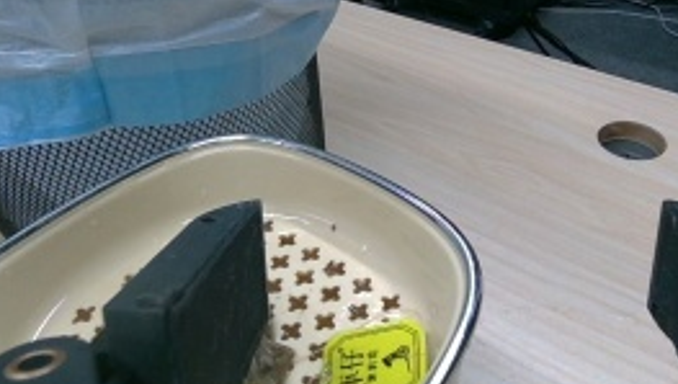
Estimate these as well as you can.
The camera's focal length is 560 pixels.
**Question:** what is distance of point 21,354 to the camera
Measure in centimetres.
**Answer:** About 6.7 centimetres.

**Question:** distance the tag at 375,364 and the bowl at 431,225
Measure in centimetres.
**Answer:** My estimate is 4.6 centimetres.

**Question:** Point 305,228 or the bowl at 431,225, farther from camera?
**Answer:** Probably point 305,228.

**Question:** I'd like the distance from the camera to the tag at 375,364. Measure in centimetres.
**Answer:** 16.4 centimetres from the camera.

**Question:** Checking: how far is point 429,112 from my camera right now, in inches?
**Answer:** The depth is 18.0 inches.

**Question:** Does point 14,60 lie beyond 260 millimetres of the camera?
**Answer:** No.

